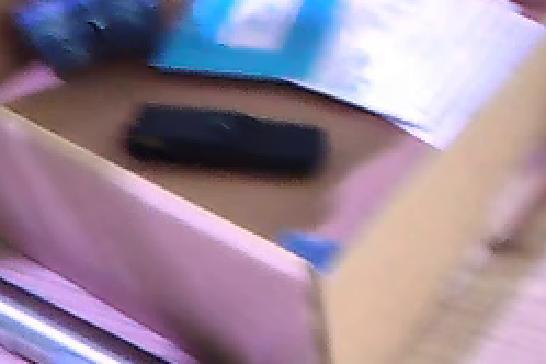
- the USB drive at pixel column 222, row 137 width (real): 2.2cm.
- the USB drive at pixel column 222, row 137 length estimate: 7.1cm.
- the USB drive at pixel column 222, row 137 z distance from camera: 33.7cm.
